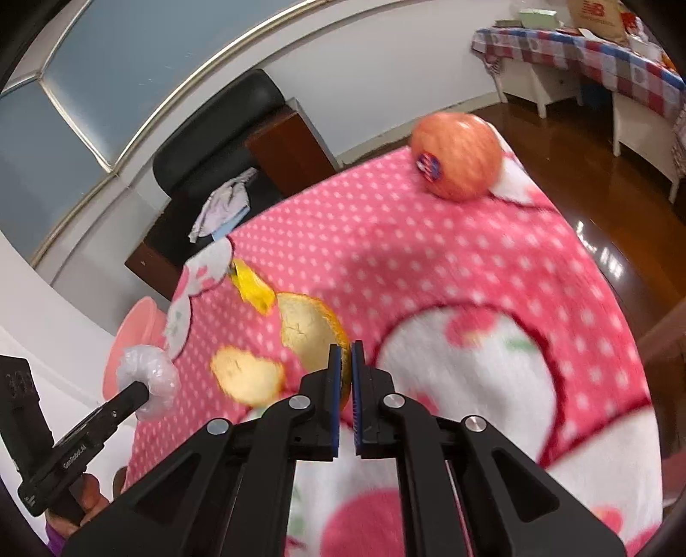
how far away is the peel at (309, 330) from the camera in this shot
141 mm
What distance is there between pixel (225, 80) and the peel at (309, 330)?
1456 mm
need distance the apple at (456, 156) to pixel (395, 439)
184 mm
how far away is pixel (546, 298) from the camera in this shot
126 mm
Okay, how far behind pixel (395, 439) does pixel (224, 267) sit?
282 mm
Pixel (225, 80) is it farther from camera than the apple at (456, 156)?
yes
Looking at this photo, what's the depth of pixel (125, 372)?
153 mm
